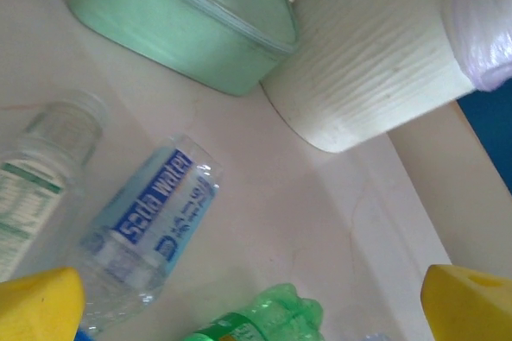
Which arrow key, right or left, moves a cursor on this image from the blue-labelled bottle at (127, 253) toward the green bottle at (274, 331)? -> Right
Camera's view: is leftward or rightward the way to push the blue-labelled bottle at (127, 253) so it ends up touching the white label at (15, 201)? -> Leftward
To help a person at the camera spot the green bottle at (274, 331), should I tell them it's left or right of the white label at (15, 201)? -> Right
